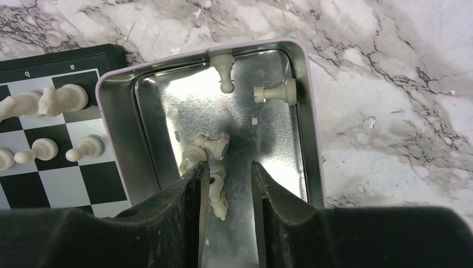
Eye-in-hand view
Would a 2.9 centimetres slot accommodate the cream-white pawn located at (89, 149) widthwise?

Yes

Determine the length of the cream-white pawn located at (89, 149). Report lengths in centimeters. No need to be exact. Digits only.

2

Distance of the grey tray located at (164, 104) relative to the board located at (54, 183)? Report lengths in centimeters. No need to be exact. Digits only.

10

